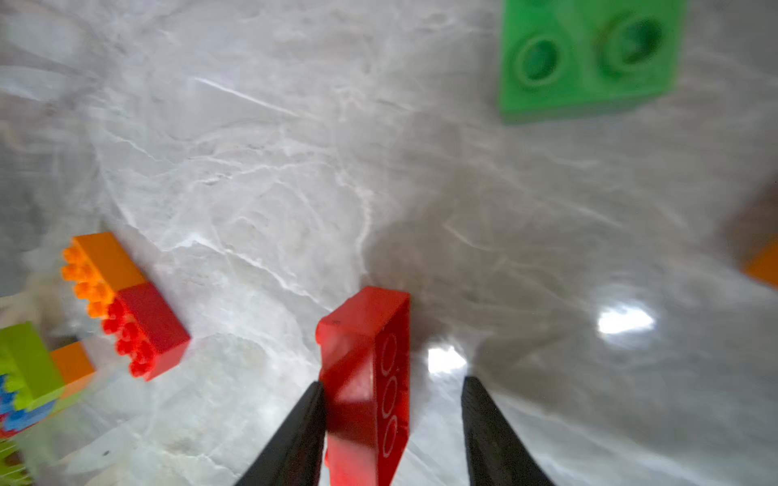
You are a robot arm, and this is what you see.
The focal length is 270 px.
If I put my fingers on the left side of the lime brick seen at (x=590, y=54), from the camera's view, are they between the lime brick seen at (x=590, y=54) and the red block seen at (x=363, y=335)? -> Yes
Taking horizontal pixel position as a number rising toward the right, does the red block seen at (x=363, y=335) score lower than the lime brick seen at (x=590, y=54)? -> Yes
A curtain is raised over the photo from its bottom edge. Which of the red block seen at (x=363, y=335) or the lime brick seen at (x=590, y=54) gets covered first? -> The red block
